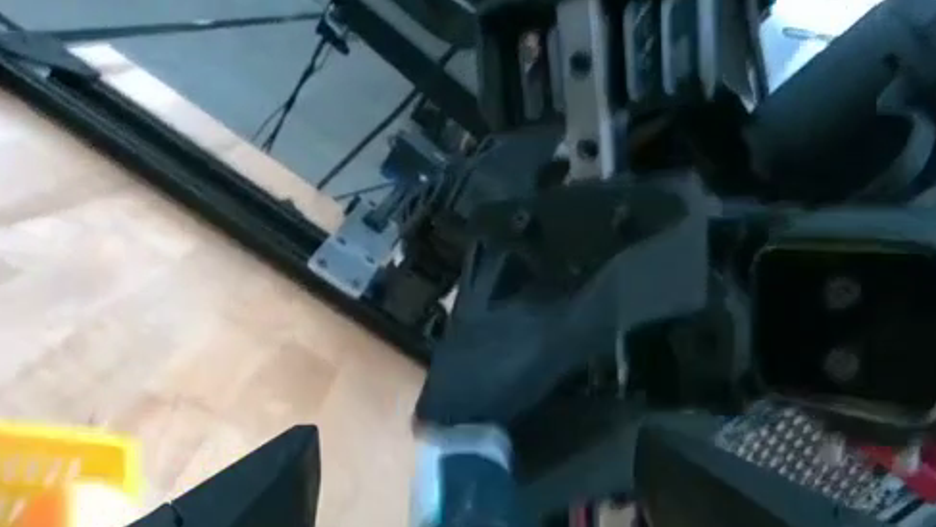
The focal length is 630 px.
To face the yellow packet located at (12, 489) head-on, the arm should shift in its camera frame down.
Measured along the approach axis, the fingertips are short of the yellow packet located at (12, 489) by 3.9 inches.
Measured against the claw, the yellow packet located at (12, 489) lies left.
